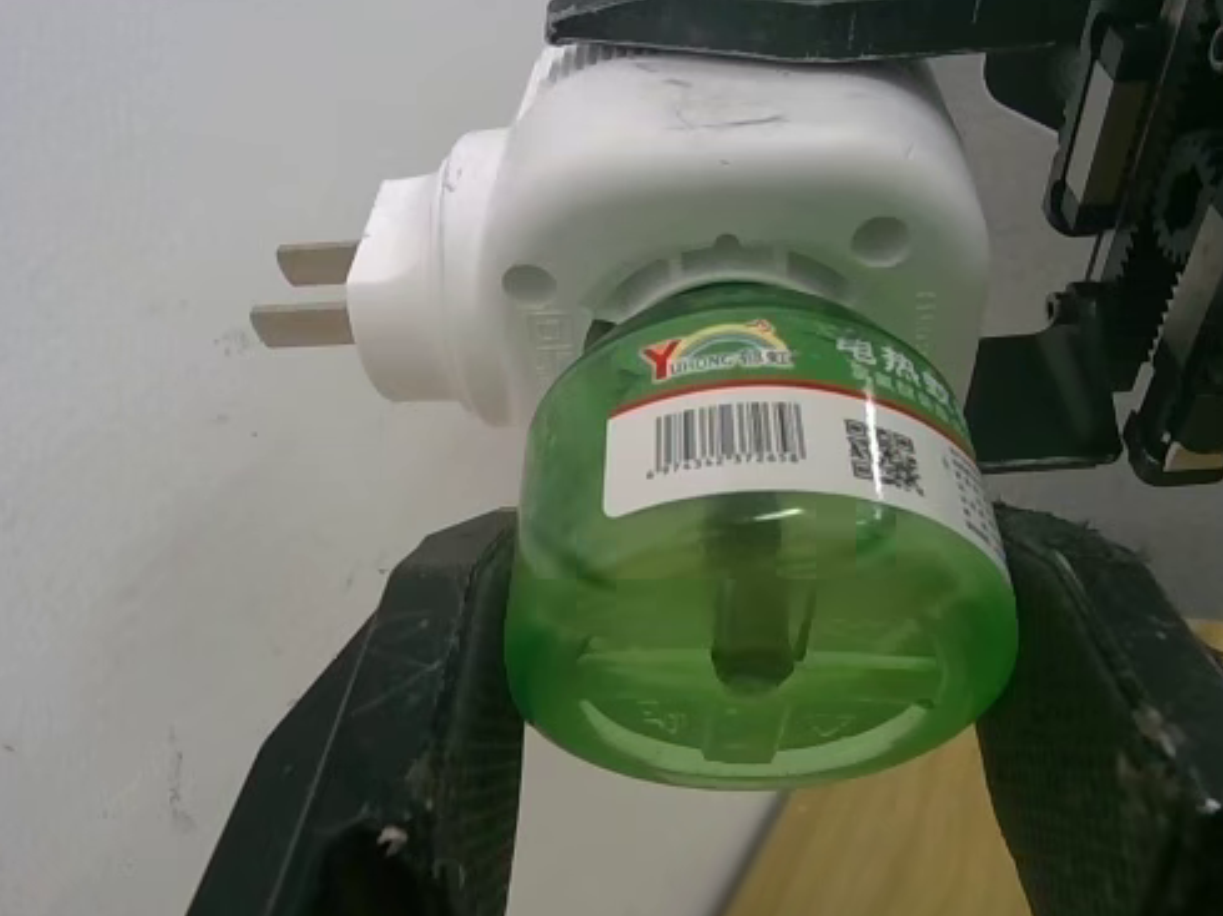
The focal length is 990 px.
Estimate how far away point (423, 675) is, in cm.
6.7
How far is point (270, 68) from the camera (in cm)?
22.2
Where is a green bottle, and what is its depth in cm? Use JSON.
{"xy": [764, 590], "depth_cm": 6.9}
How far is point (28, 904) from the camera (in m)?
0.17
